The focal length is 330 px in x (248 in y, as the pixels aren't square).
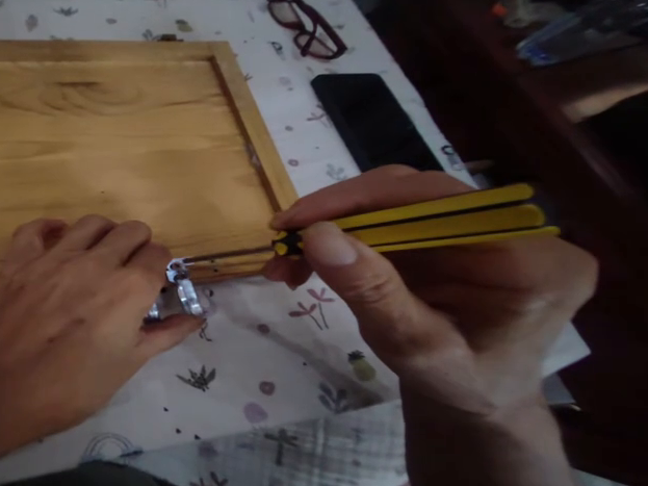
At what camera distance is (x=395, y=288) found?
0.137m

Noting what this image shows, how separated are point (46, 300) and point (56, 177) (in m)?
0.135

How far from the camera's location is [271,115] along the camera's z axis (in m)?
0.331

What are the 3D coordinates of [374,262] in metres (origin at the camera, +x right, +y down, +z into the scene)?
(0.014, 0.008, 0.133)

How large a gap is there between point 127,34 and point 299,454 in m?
0.557

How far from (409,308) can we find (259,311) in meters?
0.131

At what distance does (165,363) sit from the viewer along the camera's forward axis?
198 millimetres

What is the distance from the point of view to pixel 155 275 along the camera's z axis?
0.132 metres

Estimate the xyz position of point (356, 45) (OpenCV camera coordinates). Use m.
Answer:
(0.037, -0.303, 0.458)

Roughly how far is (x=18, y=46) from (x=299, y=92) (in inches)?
10.41

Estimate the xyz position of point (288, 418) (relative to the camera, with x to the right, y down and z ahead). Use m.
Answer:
(-0.020, 0.148, 0.242)

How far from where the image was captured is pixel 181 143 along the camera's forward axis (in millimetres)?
247

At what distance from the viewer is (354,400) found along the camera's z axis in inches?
10.81

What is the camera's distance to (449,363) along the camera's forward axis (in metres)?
0.148

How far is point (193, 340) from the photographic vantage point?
214 millimetres

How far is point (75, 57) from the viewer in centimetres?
20.8
